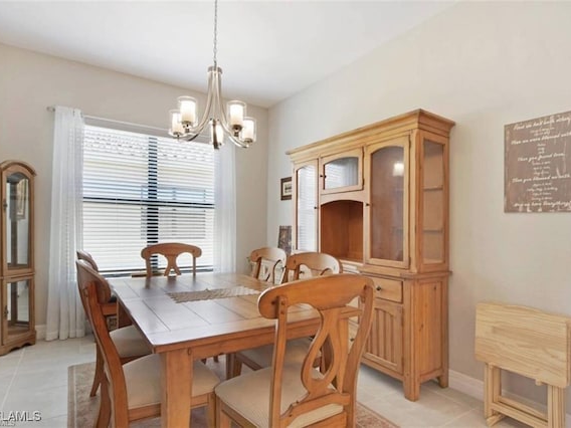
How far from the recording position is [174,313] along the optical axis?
1651 mm

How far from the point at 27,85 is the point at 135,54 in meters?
1.10

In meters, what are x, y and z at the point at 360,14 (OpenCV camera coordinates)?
(0.58, -1.55, 2.65)

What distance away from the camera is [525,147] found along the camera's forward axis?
6.88 ft

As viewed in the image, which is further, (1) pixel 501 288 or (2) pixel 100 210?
(2) pixel 100 210

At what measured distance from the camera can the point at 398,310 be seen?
2.38m

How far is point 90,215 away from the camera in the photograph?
3.73 metres

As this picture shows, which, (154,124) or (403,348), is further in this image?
(154,124)

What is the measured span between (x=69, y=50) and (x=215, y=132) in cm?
224

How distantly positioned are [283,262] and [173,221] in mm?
2160

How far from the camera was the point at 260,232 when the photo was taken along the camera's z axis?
478 centimetres

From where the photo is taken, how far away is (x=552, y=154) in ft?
6.48

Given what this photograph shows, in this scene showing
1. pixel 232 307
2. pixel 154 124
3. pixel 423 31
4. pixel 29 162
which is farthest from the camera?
pixel 154 124

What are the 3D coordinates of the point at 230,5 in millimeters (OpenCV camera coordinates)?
(-410, -1567, 2585)

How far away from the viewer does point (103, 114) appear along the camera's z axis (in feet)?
12.3

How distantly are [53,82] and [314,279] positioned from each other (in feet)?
12.3

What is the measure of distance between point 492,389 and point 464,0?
2619mm

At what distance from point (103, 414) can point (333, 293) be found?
4.60ft

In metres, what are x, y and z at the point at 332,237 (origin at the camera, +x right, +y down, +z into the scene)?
(0.45, 0.23, 3.31)

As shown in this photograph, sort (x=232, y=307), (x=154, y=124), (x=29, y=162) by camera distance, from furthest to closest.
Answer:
(x=154, y=124), (x=29, y=162), (x=232, y=307)

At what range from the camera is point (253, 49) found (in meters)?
3.24

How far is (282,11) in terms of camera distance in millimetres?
2642

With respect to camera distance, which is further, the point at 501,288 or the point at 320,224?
the point at 320,224
